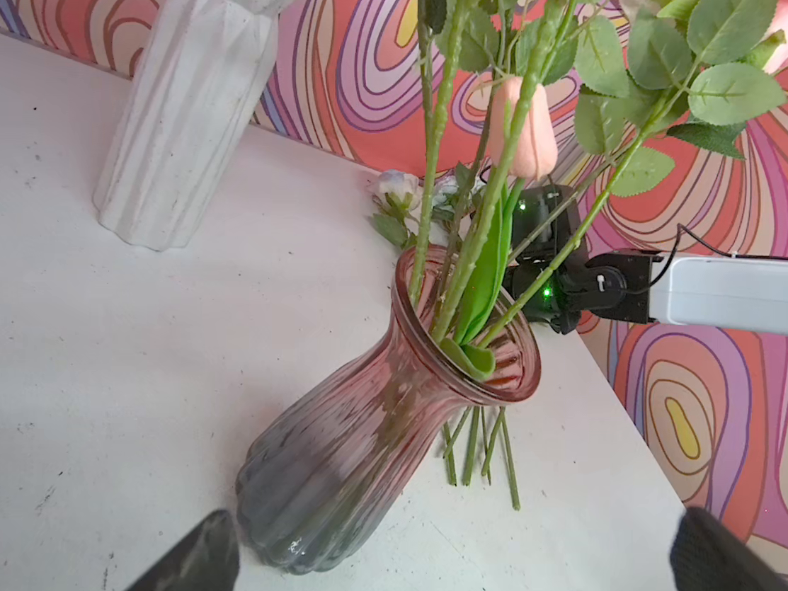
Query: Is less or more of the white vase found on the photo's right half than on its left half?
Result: less
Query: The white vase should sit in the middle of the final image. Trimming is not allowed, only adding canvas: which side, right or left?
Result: left
